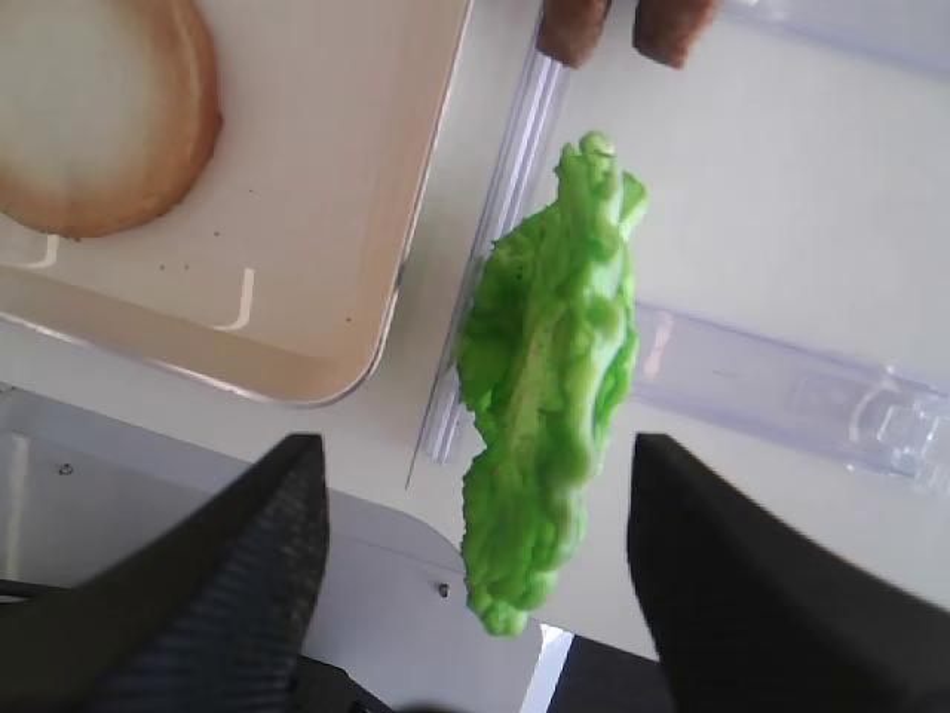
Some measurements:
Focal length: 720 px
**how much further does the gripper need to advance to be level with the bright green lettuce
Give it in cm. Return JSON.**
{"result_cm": 2.5}

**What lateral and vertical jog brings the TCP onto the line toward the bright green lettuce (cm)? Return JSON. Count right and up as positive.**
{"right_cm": 1.4, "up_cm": 1.6}

